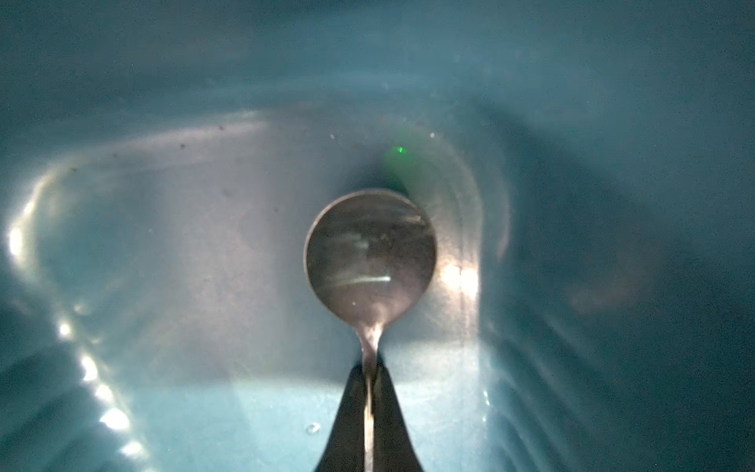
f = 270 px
[request] fingers to the spoon how far
A) 2.9cm
B) 4.2cm
[reply] B) 4.2cm
